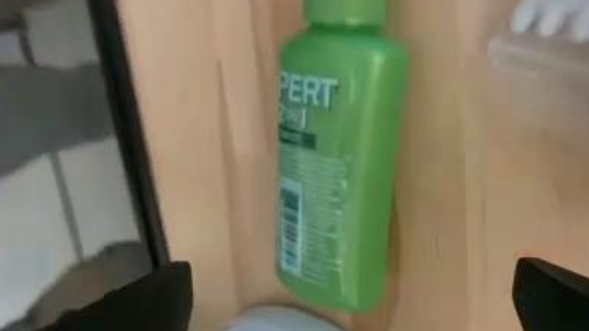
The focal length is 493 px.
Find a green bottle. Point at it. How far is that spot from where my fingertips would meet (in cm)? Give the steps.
Where the fingertips would meet: pixel (366, 287), depth ≈ 10.9 cm
Green bottle: pixel (341, 134), depth ≈ 12.7 cm
Forward = object depth - fingertip depth = 12.7 - 10.9 = 1.8 cm
Right of the fingertips ≈ -0.5 cm
Down from the fingertips ≈ -3.6 cm
Distance = √(forward² + right² + down²) = √(1.8² + (-0.5)² + (-3.6)²) = 4.1 cm
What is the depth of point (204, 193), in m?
0.207
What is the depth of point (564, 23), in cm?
11.4
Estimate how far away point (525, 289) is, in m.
0.110
